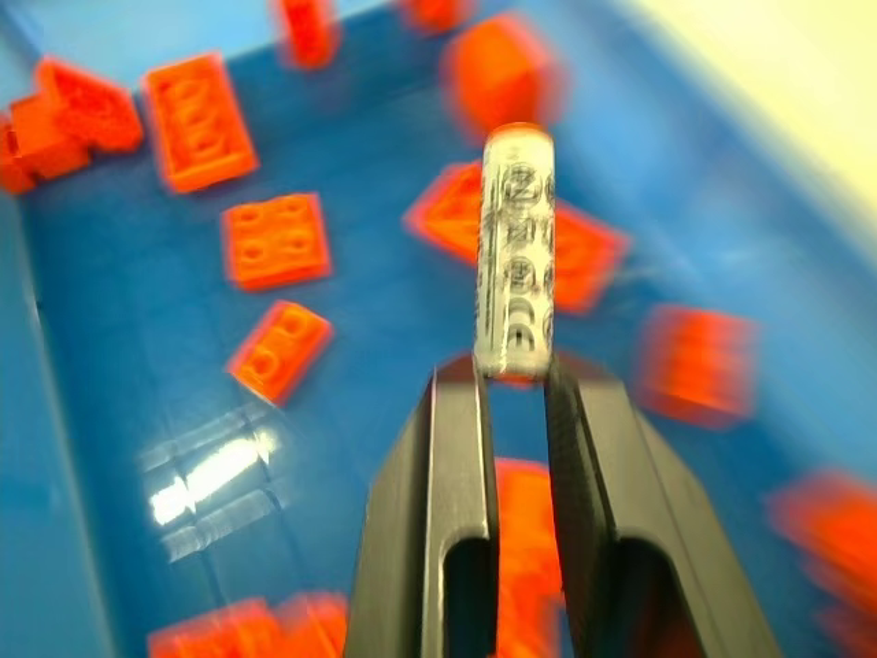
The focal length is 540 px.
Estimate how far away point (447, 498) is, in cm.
6.2
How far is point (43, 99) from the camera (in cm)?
20.7
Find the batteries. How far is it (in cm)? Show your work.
Position in the image: (514, 248)
Edge pixels: (478, 250), (553, 254)
Span in the image = sqrt((553 - 478)^2 + (254 - 250)^2) = 75 px
Physical span: about 1.5 cm
Depth = focal length * physical span / span in the image = 540 * 1.5 / 75 = 10.8 cm
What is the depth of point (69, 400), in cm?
17.8
